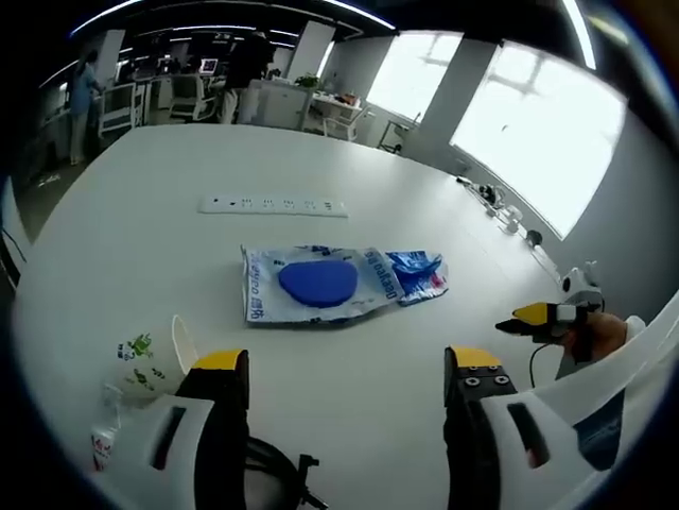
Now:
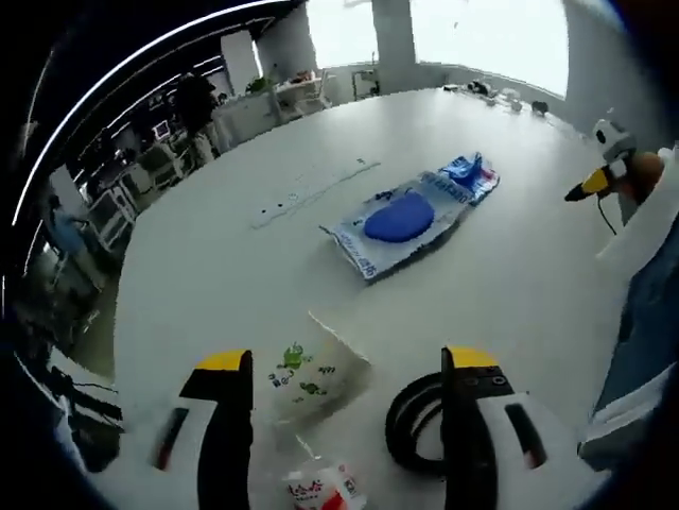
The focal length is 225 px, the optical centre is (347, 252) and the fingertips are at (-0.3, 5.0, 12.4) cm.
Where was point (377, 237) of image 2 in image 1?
[284, 286]
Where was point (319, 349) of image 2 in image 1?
[160, 352]
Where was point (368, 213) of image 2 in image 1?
[294, 259]
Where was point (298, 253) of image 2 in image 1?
[212, 258]
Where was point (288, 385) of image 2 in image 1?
[126, 362]
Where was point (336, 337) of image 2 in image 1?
[176, 352]
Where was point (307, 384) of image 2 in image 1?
[139, 372]
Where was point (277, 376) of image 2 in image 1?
[123, 350]
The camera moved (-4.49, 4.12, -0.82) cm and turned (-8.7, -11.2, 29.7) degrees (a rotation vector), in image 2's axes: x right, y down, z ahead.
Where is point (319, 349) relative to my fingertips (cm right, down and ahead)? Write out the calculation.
In image 1: (160, 352)
Lens distortion: too large to triangulate
Estimated depth ≈ 15.9 cm
Right of the camera ≈ -2.1 cm
Down from the camera ≈ 7.3 cm
From the fingertips = (right, down, depth) - fingertips = (-2.1, 7.3, 15.9) - (-0.3, 5.0, 12.4) = (-1.8, 2.3, 3.5) cm
Is that point where the fingertips would close? no
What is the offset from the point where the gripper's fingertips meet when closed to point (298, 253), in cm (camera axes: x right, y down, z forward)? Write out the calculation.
In image 1: (212, 258)
Lens distortion: too large to triangulate
Estimated depth ≈ 31.4 cm
Right of the camera = (x - centre x) × depth / focal length = (298 - 347) × 31.4 / 225 = -6.8 cm
Down from the camera = (y - centre y) × depth / focal length = (253 - 252) × 31.4 / 225 = 0.1 cm
From the fingertips = (right, down, depth) - fingertips = (-6.8, 0.1, 31.4) - (-0.3, 5.0, 12.4) = (-6.5, -4.9, 19.0) cm
Is that point where the fingertips would close? no
